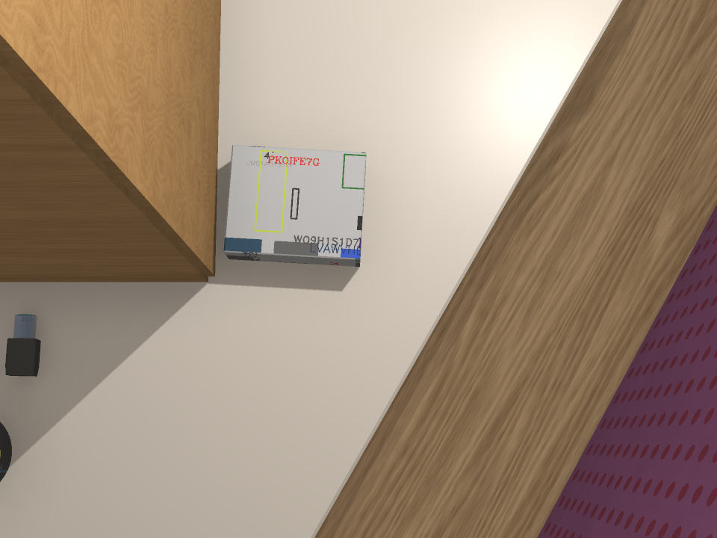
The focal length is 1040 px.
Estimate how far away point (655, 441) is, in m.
1.071
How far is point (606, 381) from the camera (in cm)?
139.6
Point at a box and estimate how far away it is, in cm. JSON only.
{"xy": [295, 205], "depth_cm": 64.2}
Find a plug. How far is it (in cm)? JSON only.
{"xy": [23, 347], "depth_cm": 64.4}
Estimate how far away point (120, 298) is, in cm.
66.1
